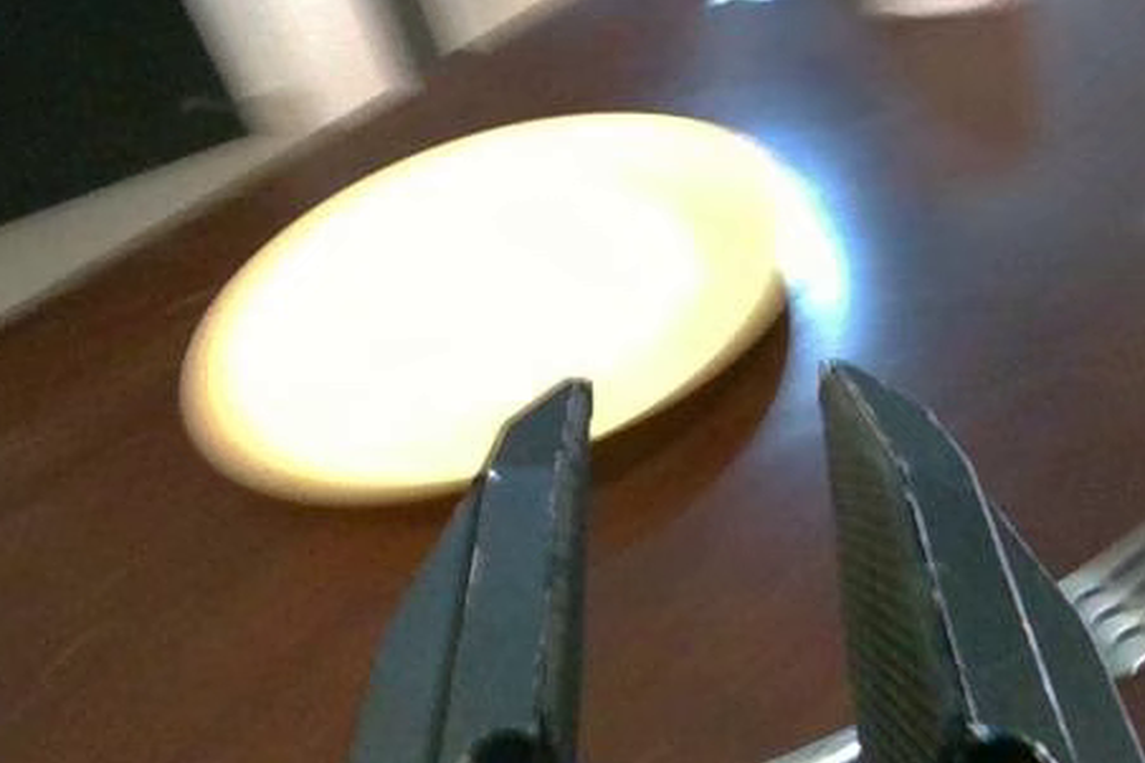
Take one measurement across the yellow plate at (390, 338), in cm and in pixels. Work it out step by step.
Real size ≈ 21.5 cm
Endpoints: (182, 415), (774, 197)
Size in the image = sqrt((774 - 182)^2 + (415 - 197)^2) = 631 px
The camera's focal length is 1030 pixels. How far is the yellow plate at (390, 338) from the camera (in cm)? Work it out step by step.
Distance = focal length * real size / size in the image = 1030 * 21.5 / 631 = 35.1 cm
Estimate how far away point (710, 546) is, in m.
0.252
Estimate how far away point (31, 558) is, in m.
0.312
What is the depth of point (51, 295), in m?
0.460
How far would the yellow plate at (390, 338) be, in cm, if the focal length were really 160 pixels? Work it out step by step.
Distance = focal length * real size / size in the image = 160 * 21.5 / 631 = 5.5 cm
